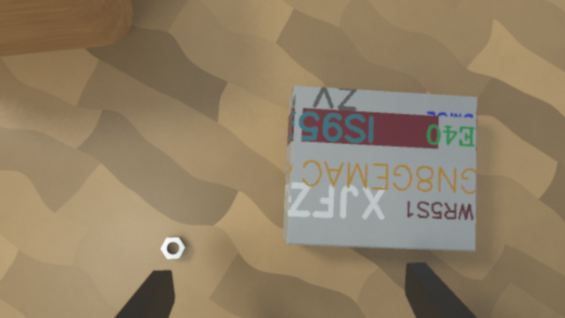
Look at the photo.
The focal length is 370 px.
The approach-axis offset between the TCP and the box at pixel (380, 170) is 35 mm.
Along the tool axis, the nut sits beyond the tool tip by 38 mm.
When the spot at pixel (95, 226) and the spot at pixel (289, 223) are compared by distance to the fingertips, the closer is the spot at pixel (289, 223).
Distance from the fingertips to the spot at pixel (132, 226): 87 mm.
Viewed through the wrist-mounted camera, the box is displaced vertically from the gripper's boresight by 32 mm up.
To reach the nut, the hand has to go left.
